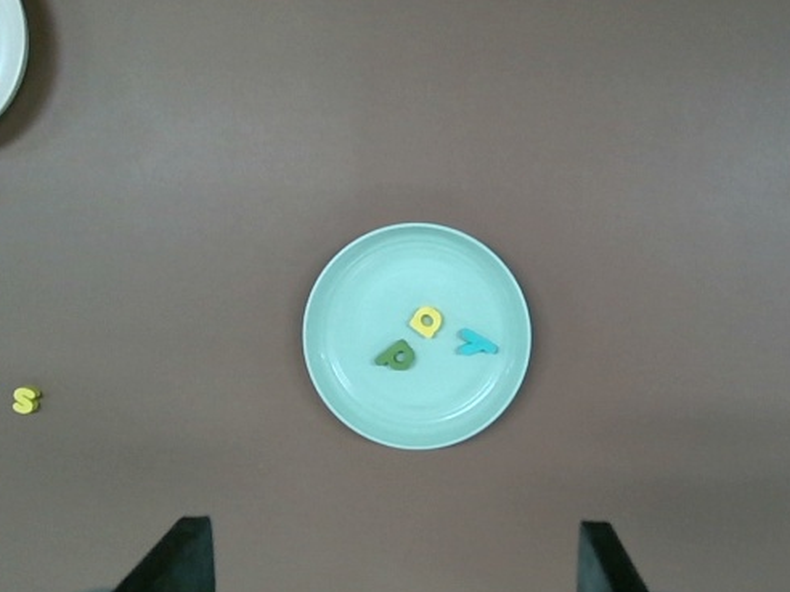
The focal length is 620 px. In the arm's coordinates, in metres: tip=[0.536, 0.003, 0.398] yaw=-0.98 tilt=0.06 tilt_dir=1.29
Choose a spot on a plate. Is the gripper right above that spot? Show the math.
Plate: at (432, 395)
Spot straight below the gripper: (444, 345)
Offset right in the image ≈ -0.011 m
Offset up in the image ≈ -0.045 m
Image right, in the arm's axes = (cos(yaw), sin(yaw)) = (cos(-0.98), sin(-0.98)) = (0.557, -0.830)
Image up, in the arm's axes = (-sin(yaw), cos(yaw)) = (0.830, 0.557)
Move = offset right * image right + offset up * image up = -0.011 * (0.557, -0.830) + (-0.045) * (0.830, 0.557) = (-0.043, -0.016) m
Target = tip + move = (0.536, 0.003) + (-0.043, -0.016) = (0.493, -0.013) m
Distance to move = sqrt((-0.043)^2 + (-0.016)^2) = 0.046 m
Lined up (within 0.02 m)? 0.046 >= 0.02, so no
